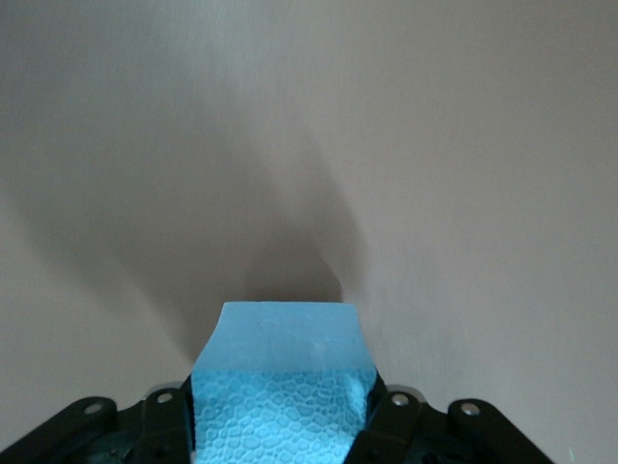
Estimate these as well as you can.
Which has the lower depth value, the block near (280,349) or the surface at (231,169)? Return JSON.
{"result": "block near (280,349)"}
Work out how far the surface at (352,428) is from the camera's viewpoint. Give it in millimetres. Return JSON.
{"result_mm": 120}
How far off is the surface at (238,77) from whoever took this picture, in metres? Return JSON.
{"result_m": 0.161}
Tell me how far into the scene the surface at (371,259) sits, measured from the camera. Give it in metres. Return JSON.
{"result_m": 0.179}
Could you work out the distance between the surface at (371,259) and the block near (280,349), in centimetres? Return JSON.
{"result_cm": 7.0}
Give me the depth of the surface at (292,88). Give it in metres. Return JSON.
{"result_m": 0.163}
